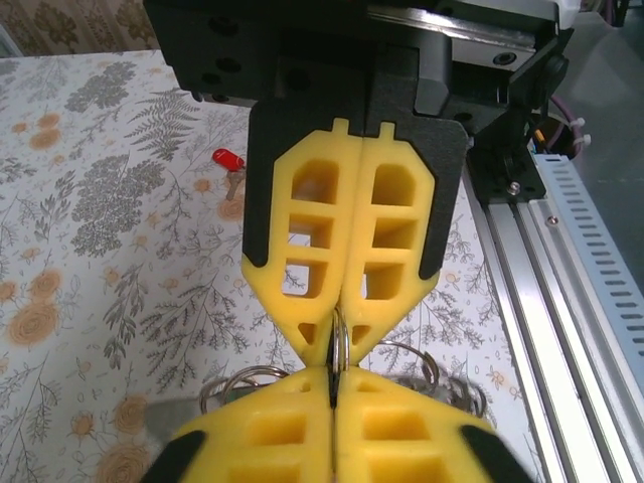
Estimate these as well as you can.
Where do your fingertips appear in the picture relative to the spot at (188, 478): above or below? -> above
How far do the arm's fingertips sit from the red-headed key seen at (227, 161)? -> approximately 0.42 metres
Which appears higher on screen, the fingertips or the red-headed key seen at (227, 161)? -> the red-headed key seen at (227, 161)
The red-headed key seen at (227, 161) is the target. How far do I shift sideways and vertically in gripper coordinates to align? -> left 0.12 metres, then down 0.05 metres
